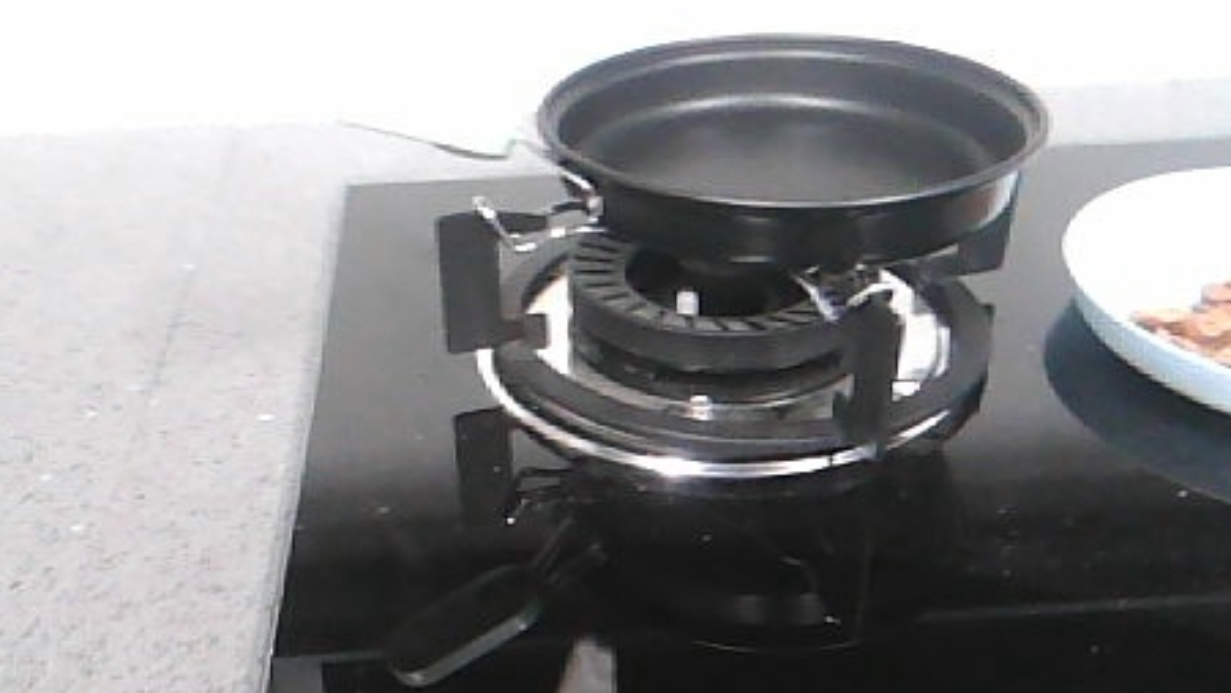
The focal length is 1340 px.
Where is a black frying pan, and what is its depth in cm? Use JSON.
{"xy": [762, 148], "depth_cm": 49.0}
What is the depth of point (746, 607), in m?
0.37
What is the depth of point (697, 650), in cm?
35.7
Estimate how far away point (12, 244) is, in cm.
59.2
